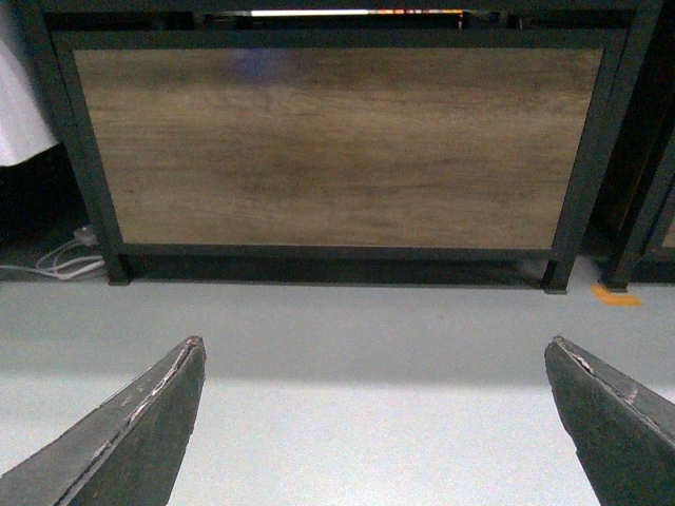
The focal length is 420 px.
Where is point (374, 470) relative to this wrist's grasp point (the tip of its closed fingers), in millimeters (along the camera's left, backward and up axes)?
(-48, -523, -295)

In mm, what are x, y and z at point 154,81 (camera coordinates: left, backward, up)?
(342, -778, 330)

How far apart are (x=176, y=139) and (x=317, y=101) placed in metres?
0.29

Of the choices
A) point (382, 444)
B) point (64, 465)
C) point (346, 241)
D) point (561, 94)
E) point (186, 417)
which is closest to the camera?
point (64, 465)

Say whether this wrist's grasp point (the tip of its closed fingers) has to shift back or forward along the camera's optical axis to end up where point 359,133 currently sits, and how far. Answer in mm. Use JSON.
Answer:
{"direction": "forward", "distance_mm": 717}

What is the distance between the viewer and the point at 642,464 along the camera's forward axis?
0.07 metres

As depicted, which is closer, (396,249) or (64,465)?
(64,465)

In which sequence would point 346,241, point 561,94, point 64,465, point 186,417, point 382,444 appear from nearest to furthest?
point 64,465 → point 186,417 → point 382,444 → point 561,94 → point 346,241

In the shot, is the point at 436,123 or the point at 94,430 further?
the point at 436,123

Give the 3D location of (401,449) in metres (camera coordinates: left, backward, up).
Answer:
(-0.099, -0.651, -0.298)

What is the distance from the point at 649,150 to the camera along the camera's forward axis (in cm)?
89.8

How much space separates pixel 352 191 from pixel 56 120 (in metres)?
0.61

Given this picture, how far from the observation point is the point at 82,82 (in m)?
0.79

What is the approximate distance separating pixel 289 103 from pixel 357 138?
0.474 ft

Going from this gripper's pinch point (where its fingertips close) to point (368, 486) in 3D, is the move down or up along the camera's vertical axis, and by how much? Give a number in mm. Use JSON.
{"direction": "down", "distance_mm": 307}

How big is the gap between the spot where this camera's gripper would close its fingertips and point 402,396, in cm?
68.4

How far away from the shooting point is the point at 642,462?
72 mm

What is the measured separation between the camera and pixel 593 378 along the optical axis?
0.08 metres

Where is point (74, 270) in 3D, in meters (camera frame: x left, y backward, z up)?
(0.682, -1.079, -0.031)

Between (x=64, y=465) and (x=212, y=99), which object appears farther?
(x=212, y=99)

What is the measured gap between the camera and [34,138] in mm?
827

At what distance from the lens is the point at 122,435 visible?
2.69 inches

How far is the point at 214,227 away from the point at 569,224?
78.0 centimetres

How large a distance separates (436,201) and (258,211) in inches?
15.02

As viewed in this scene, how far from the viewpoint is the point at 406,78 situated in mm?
762

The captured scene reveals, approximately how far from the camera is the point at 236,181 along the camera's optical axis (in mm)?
881

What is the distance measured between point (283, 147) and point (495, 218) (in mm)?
475
